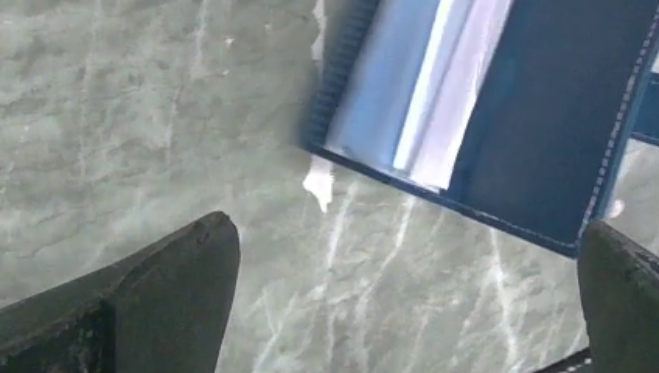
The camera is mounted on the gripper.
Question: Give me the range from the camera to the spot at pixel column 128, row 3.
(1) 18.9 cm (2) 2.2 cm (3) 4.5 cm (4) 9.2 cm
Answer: 1

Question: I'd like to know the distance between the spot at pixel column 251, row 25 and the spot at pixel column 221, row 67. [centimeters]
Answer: 1.6 cm

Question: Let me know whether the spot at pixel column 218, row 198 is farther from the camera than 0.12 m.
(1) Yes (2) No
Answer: 1

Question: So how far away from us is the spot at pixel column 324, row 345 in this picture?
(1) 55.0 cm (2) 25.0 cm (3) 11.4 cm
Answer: 2

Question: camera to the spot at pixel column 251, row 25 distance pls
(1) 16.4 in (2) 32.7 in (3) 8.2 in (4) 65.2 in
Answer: 3

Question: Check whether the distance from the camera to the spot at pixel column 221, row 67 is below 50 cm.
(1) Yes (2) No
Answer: 1

